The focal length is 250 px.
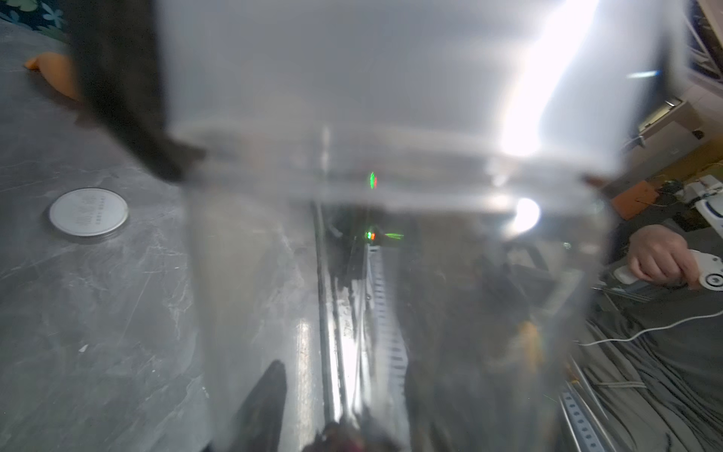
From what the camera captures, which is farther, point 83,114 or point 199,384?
point 83,114

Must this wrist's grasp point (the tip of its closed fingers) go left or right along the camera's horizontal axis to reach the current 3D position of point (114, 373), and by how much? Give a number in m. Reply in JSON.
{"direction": "left", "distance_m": 0.217}

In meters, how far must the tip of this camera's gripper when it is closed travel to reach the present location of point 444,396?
0.293

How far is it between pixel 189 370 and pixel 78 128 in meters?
0.362

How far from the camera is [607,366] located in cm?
61.0

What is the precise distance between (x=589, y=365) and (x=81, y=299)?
917 mm

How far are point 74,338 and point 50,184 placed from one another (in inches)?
7.34

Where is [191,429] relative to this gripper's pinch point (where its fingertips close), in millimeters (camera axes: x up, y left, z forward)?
(-124, 146, 138)

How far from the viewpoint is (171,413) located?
0.233 meters

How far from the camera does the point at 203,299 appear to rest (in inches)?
11.62

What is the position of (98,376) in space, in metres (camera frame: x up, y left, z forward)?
(-0.125, 0.225, 0.226)

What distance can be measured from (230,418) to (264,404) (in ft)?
0.787

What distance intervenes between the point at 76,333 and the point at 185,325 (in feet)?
0.285

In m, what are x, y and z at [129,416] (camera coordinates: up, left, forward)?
(-0.155, 0.193, 0.220)

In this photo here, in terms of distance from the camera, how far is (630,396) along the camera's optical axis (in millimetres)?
579

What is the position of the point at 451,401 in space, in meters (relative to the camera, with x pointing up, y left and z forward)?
(-0.207, -0.130, 0.320)

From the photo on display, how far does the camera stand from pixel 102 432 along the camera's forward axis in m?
0.208

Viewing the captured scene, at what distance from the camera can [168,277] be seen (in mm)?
298

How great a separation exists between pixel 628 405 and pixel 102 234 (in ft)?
3.297

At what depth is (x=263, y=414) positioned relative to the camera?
0.070 metres

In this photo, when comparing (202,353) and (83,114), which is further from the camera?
(83,114)

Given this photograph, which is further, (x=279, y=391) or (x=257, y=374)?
(x=257, y=374)

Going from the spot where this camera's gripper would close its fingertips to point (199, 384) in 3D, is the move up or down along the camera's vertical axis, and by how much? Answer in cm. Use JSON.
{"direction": "down", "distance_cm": 9.8}

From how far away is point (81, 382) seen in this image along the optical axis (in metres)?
0.219

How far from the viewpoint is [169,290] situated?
29.1cm

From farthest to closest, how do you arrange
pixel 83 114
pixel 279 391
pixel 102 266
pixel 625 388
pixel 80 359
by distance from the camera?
pixel 625 388, pixel 83 114, pixel 102 266, pixel 80 359, pixel 279 391

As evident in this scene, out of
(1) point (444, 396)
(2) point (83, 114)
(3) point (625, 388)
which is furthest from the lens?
(3) point (625, 388)
